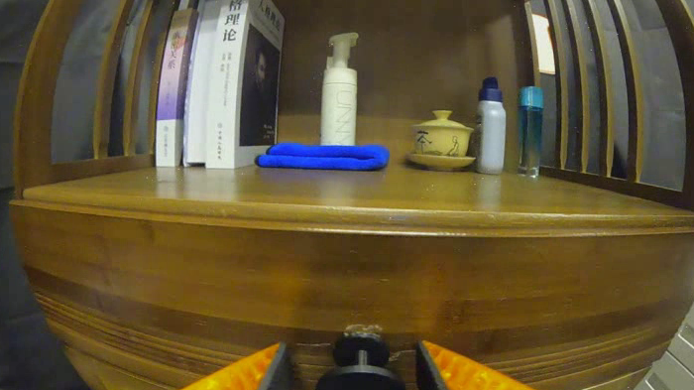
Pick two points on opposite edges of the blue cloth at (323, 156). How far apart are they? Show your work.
True size: about 13.8 cm
Opposite edges: (262, 155), (388, 158)
Size in pixels = sqrt((388 - 262)^2 + (158 - 155)^2) = 126 px
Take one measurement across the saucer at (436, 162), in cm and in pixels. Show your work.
True size: about 7.4 cm
Opposite edges: (408, 160), (469, 164)
Size in pixels = sqrt((469 - 408)^2 + (164 - 160)^2) = 61 px
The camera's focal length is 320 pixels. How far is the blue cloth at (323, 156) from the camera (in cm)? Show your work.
Depth = focal length * true size / size in pixels = 320 * 13.8 / 126 = 35.0 cm
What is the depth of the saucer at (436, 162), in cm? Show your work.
Depth = focal length * true size / size in pixels = 320 * 7.4 / 61 = 38.8 cm
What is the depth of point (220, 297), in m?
0.15
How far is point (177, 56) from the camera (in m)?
0.31
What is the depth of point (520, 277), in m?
0.14
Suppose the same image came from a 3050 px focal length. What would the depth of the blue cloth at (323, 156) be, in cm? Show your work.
Depth = focal length * true size / size in pixels = 3050 * 13.8 / 126 = 334.0 cm
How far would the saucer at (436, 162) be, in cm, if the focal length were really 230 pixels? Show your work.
Depth = focal length * true size / size in pixels = 230 * 7.4 / 61 = 27.9 cm
